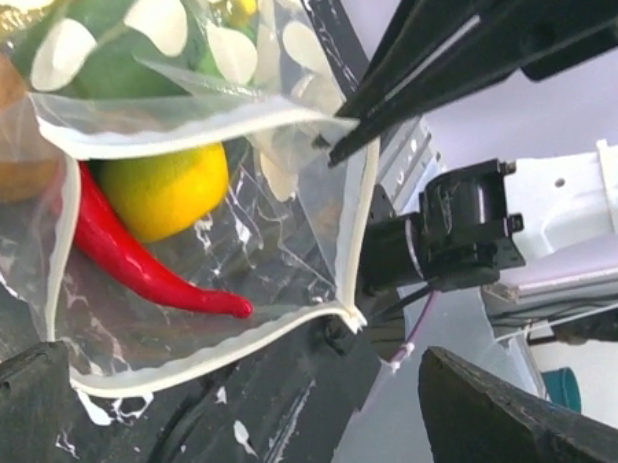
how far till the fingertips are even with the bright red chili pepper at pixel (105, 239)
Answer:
about 0.125 m
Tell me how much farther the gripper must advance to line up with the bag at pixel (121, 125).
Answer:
about 0.067 m
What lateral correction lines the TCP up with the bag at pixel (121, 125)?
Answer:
left 0.036 m
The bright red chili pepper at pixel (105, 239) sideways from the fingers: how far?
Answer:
left 0.070 m
